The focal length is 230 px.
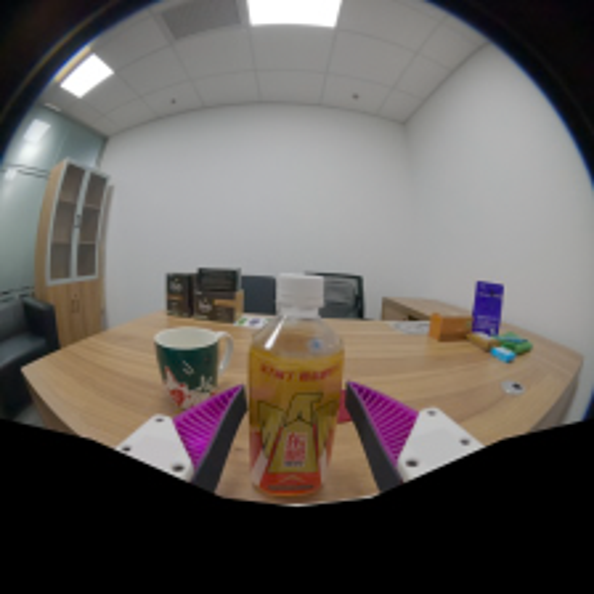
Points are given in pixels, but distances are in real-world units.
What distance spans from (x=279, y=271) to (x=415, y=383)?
1.63 metres

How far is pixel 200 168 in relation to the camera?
5.695ft

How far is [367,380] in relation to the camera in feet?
1.21

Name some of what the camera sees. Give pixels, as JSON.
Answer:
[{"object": "wooden table", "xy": [107, 393]}]

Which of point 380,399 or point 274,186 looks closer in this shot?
point 380,399

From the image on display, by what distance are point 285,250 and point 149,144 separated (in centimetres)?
193.2

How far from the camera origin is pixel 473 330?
607 mm

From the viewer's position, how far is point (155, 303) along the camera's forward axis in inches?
73.60

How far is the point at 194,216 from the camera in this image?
5.892 ft

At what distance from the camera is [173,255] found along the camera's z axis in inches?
71.98

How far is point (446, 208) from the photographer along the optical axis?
138.5 centimetres

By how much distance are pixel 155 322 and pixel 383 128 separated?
2483mm

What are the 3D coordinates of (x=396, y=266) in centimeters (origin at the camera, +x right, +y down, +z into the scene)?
(88.0, -26.3, 194.5)

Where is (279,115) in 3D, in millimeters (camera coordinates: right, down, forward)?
(-179, -1721, 1701)

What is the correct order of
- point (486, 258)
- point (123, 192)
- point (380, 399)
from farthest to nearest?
point (123, 192), point (486, 258), point (380, 399)

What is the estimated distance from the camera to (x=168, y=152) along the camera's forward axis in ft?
5.51

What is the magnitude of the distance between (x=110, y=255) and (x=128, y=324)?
1974 millimetres

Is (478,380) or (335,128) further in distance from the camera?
(335,128)
